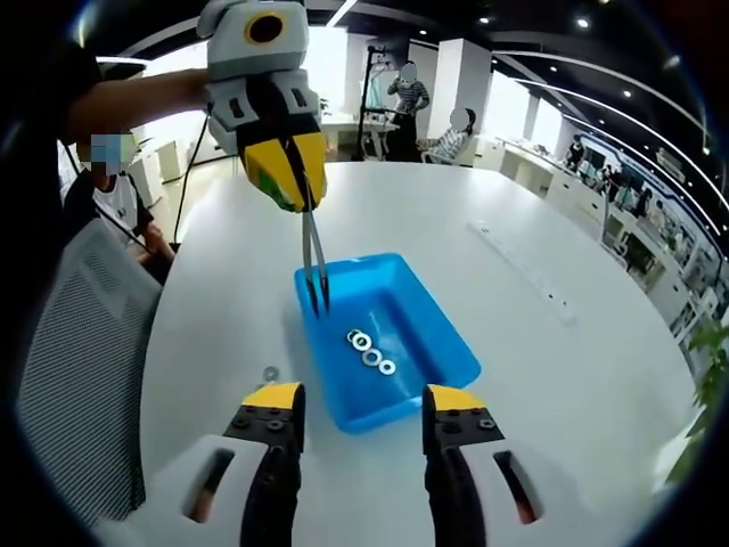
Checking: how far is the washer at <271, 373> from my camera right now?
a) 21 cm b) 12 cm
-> a
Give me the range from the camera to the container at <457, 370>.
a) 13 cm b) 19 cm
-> b
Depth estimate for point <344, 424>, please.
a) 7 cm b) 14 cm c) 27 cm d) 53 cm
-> b
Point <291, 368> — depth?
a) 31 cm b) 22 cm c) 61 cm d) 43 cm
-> b
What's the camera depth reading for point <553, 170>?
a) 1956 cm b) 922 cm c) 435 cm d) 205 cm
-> d
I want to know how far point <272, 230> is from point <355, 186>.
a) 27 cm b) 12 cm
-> a
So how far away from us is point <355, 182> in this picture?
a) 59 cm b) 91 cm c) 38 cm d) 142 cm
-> a
